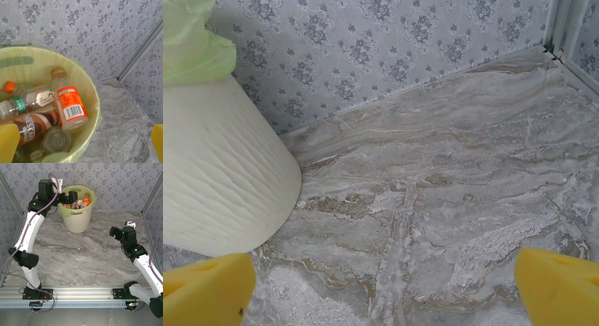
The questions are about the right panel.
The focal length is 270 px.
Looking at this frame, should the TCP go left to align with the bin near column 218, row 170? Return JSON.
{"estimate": true}
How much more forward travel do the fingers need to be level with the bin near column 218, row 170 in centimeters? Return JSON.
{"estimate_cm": 20.8}
